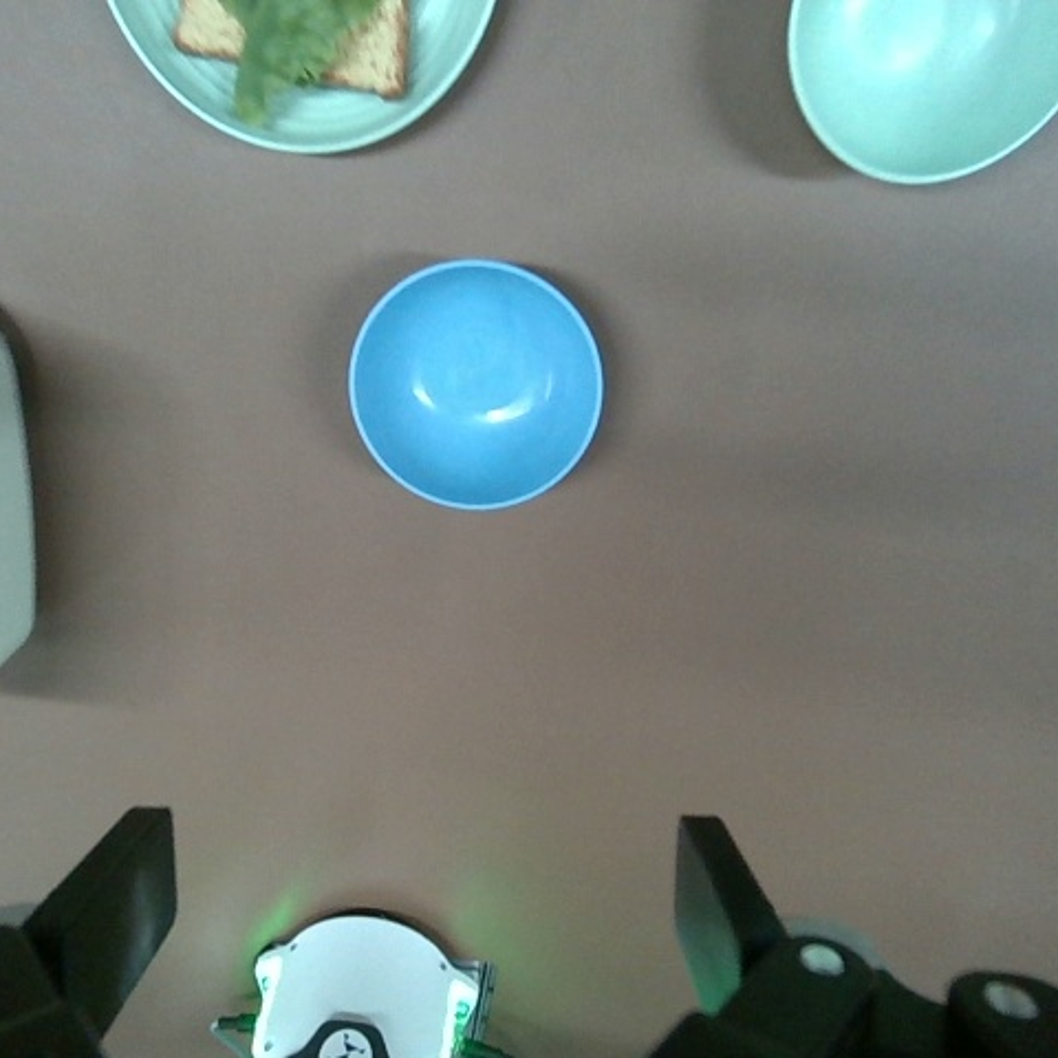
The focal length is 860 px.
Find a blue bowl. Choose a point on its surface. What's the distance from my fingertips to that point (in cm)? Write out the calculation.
Where the fingertips would meet: pixel (427, 861), depth ≈ 16.4 cm
Blue bowl: pixel (477, 364), depth ≈ 48.5 cm
Forward = object depth - fingertip depth = 48.5 - 16.4 = 32.1 cm
Right of the fingertips ≈ 0.8 cm
Down from the fingertips ≈ -16.1 cm
Total distance = √(forward² + right² + down²) = √(32.1² + 0.8² + (-16.1)²) = 35.9 cm
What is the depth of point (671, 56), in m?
0.43
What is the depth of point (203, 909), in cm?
70.9
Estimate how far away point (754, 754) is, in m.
0.61
